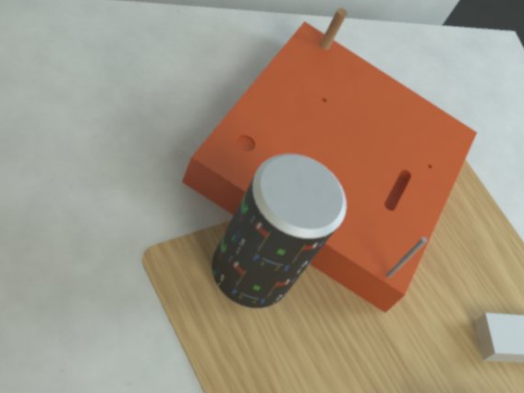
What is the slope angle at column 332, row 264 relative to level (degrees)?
about 90 deg

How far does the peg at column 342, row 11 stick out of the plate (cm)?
about 4.5cm

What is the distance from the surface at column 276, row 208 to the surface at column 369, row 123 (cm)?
about 22.3cm

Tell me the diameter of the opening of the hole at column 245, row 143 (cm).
about 1.7cm

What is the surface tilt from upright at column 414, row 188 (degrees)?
about 90 deg

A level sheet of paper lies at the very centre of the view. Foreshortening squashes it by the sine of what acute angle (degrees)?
about 53 deg

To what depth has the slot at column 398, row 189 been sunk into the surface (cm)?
about 1.2cm

